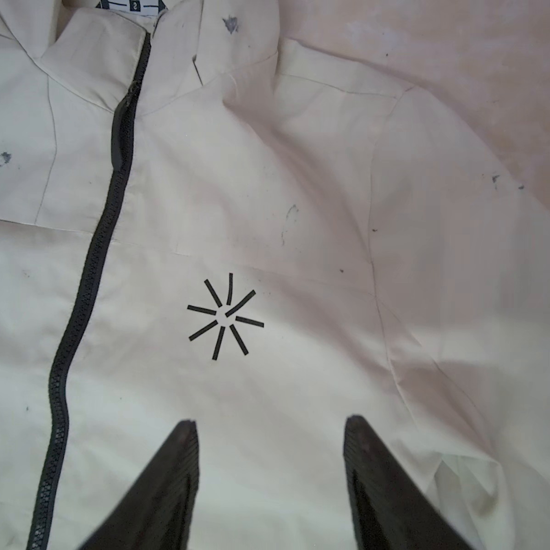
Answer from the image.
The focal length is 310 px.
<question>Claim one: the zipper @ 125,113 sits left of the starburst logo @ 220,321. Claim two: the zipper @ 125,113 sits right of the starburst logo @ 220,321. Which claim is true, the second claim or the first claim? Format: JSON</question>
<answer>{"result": "the first claim"}</answer>
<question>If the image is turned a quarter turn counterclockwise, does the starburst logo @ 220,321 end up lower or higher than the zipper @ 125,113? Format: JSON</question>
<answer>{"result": "higher"}</answer>
